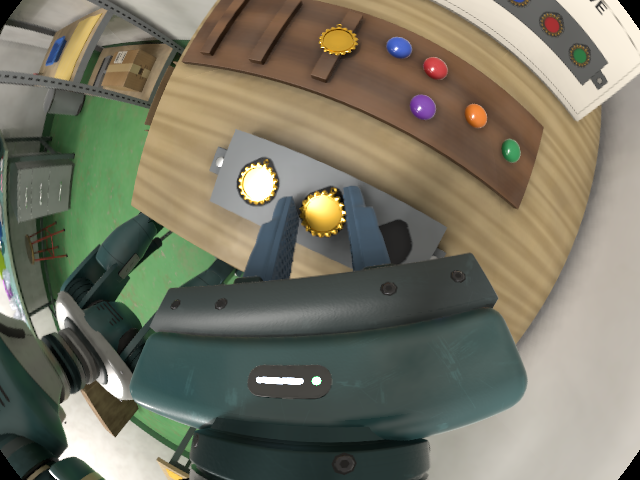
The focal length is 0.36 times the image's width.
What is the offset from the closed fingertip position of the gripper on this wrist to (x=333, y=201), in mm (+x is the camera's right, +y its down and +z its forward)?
(9, -2, 2)

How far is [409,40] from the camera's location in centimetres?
13.7

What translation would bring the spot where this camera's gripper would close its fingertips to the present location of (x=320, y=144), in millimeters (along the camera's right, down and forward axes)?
(0, -54, 27)

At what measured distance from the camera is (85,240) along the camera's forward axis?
124.2 centimetres

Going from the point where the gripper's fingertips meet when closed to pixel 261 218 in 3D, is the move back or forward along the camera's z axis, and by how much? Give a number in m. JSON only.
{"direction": "forward", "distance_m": 0.021}

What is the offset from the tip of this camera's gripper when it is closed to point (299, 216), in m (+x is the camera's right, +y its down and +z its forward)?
(-0.014, 0.008, 0.006)

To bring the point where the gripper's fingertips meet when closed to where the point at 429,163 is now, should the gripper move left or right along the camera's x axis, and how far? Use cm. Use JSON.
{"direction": "right", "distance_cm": 9.2}

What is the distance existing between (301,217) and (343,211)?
0.094 ft

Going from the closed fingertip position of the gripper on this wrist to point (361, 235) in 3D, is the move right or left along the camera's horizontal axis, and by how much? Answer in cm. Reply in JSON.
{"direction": "right", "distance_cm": 1.8}

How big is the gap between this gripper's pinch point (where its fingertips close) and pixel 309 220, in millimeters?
14

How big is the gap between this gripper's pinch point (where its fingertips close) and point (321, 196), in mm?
5

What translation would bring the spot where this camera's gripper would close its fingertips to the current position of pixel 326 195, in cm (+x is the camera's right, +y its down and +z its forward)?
(0.4, -0.6, 0.0)

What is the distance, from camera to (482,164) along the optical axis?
158mm

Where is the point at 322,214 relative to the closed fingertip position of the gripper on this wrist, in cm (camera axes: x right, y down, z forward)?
(0.1, 0.6, 0.4)

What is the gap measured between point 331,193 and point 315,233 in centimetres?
2.9

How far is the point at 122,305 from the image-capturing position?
0.41m

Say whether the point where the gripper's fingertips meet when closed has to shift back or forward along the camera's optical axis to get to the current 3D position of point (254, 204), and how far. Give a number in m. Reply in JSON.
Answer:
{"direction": "forward", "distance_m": 0.021}

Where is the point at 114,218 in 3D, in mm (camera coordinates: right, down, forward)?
(-1418, -148, 1141)

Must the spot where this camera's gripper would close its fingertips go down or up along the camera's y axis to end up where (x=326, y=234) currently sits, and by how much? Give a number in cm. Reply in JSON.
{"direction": "down", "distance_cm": 2.0}

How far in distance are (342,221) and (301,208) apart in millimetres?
29
